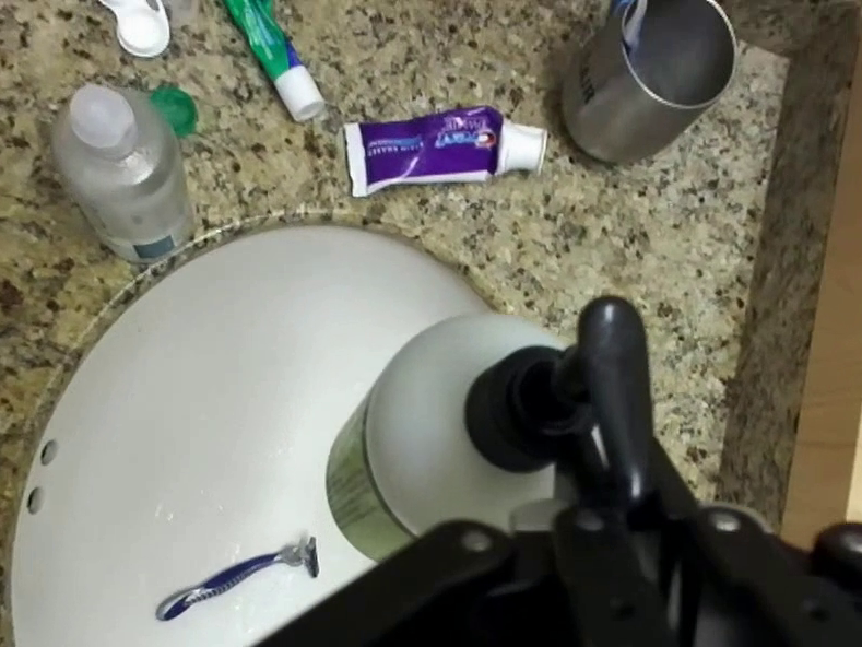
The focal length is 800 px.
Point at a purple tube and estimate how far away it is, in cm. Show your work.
Pixel: (438, 149)
Endpoints: (347, 160), (547, 135)
Apparent size = sqrt((547 - 347)^2 + (160 - 135)^2) = 202 px
Physical size: about 13.4 cm
Depth = focal length * physical size / apparent size = 800 * 13.4 / 202 = 53.1 cm
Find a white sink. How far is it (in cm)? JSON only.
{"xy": [208, 371], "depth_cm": 52.0}
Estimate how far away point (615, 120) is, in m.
0.511
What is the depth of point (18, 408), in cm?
47.5
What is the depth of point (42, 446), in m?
0.481
